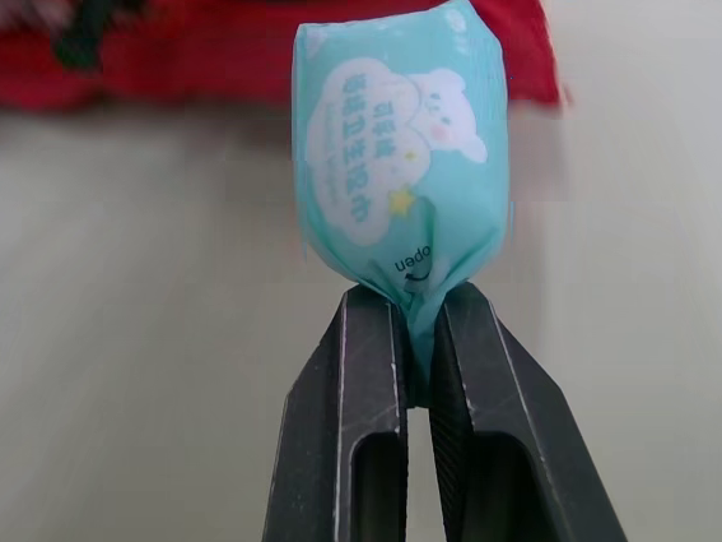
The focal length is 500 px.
In this picture, how far from the camera is the teal packet at [397, 134]? Use cm. Roughly is fine. Just the number. 8
In this picture, how far from the camera is the spot at [423, 264]? Use cm. Roughly is fine. Just the number. 8
In this picture, how far from the camera is the spot at [377, 170]? Use cm. Roughly is fine. Just the number. 8
